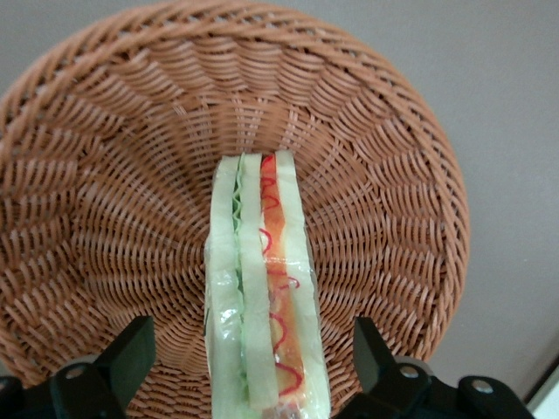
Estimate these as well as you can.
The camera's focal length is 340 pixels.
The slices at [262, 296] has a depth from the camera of 16 cm.
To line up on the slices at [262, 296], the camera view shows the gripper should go up.
